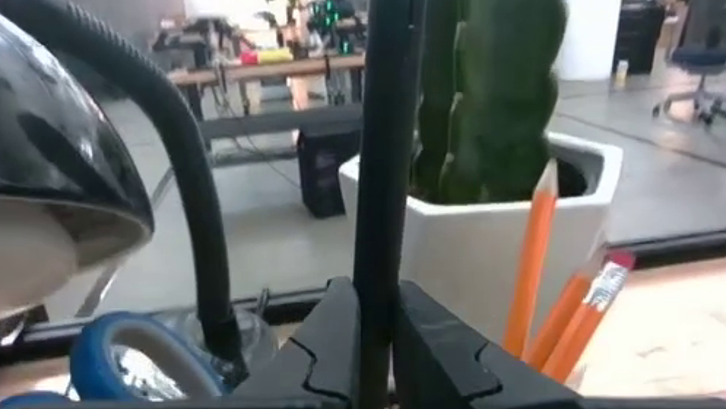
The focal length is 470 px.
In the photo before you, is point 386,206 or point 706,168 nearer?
point 386,206

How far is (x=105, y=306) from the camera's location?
1.913 meters

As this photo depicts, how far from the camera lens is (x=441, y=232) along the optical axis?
0.201 m

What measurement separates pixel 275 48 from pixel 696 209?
7.879 ft

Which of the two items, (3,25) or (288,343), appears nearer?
(288,343)

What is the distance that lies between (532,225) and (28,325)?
36.1 centimetres

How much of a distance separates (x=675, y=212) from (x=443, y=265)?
2673 mm

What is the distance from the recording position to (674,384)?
284 mm

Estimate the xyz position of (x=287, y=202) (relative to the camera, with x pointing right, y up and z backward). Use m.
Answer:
(-0.473, 0.012, -2.896)

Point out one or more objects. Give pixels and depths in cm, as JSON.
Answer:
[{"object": "upright black pen", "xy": [374, 126], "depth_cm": 9.0}]

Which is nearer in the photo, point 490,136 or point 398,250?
point 398,250

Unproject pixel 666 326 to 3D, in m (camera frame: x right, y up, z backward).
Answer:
(0.209, -0.085, -0.336)

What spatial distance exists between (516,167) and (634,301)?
211 millimetres

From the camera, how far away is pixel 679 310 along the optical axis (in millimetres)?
352

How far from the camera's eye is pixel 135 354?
110 mm

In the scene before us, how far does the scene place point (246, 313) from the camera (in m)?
0.318

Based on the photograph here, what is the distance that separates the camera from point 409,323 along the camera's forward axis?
86 millimetres

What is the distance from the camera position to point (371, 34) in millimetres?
85
